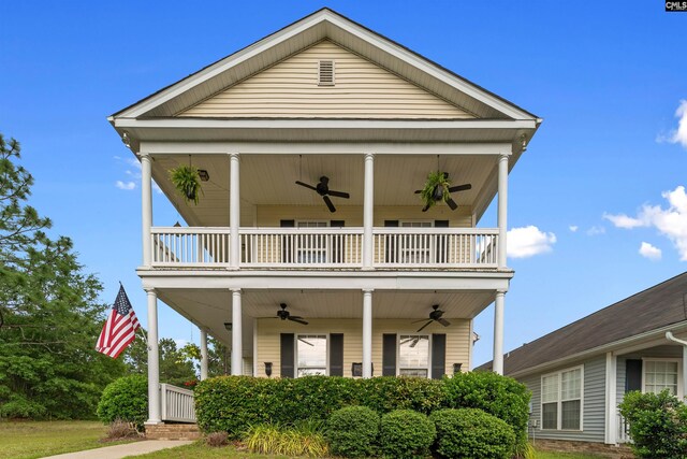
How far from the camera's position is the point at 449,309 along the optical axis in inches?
517

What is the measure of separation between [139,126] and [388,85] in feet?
19.2

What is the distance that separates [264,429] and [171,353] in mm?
37006

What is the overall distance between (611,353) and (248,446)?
9872 mm

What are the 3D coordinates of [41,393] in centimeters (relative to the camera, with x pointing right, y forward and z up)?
(-1606, 2595, -873)

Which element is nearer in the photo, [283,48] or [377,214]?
[283,48]

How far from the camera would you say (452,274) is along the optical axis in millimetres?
11047

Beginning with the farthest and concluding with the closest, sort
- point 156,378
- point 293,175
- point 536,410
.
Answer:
point 536,410 → point 293,175 → point 156,378

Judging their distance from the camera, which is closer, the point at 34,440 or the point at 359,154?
the point at 359,154

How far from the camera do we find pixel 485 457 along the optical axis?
8773mm

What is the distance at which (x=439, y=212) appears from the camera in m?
14.3

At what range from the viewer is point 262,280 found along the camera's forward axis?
1108cm

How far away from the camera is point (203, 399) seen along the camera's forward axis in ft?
32.7

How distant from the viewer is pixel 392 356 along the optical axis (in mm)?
13969

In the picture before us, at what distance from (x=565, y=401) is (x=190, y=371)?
34.0m

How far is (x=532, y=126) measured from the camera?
1095 centimetres

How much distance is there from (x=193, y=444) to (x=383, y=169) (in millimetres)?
7553

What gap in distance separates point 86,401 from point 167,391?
18873 millimetres

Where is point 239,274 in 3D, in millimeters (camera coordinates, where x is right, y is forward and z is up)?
(-2339, 11023, -1018)

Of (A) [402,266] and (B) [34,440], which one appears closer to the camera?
(A) [402,266]

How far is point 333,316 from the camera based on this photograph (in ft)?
45.7

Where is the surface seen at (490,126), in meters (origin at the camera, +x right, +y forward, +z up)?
(3.28, 10.91, 2.30)

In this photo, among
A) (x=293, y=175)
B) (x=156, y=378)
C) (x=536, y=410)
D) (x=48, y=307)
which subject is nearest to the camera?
(x=156, y=378)
